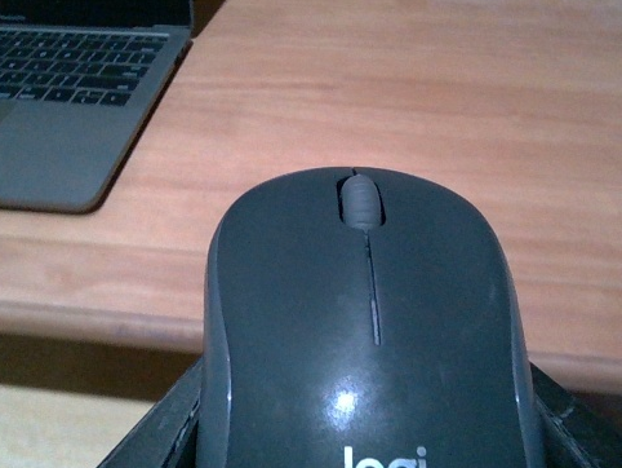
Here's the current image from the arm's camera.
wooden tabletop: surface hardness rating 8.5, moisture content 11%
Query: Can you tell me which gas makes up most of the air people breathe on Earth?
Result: Nitrogen makes up most of Earth's air, at about 78 percent.
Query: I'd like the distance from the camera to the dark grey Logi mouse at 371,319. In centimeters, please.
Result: 8 centimeters
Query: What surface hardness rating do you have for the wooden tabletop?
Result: The wooden tabletop's surface hardness rating is 8.5.
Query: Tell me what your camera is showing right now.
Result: A dark computer mouse is close to the camera, in front of a wooden surface with part of a laptop at the upper left.
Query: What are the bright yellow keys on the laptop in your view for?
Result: The laptop's keys are black, not yellow.
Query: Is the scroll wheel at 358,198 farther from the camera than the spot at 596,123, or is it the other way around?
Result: the spot at 596,123
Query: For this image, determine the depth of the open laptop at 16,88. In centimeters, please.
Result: 35 centimeters
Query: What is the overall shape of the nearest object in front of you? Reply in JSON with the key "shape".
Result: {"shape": "rounded oblong"}
